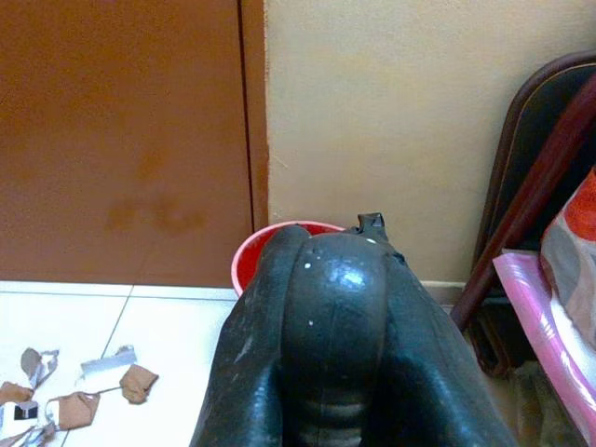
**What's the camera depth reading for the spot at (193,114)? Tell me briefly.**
686mm or so.

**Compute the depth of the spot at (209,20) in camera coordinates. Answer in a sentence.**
It's about 583mm away.

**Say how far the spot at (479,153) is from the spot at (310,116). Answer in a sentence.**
I'd say 327mm.

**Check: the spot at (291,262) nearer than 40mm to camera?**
no

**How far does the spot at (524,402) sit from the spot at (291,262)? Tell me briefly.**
Somewhere around 890mm.

